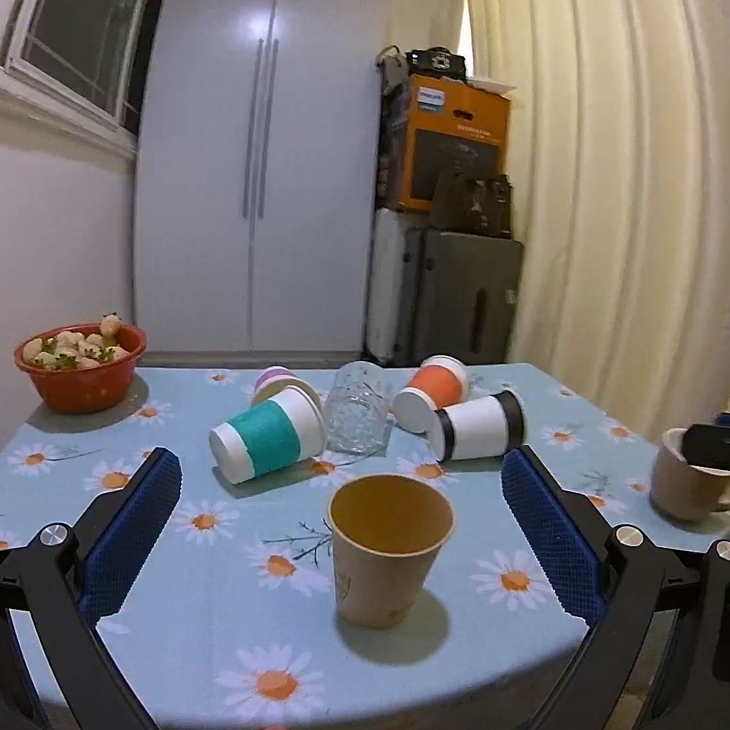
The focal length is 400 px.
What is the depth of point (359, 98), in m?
1.488
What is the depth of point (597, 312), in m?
1.030
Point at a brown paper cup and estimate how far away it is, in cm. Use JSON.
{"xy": [391, 523], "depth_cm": 23.2}
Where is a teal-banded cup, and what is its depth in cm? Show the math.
Position in the image: (275, 434)
Edges: (254, 405), (281, 467)
Size in pixels = √((281 − 254)² + (467 − 405)²) = 68 px
Physical size ≈ 6.1 cm
Depth = focal length × physical size ÷ size in pixels = 400 × 6.1 ÷ 68 = 35.9 cm
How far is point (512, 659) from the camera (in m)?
0.176
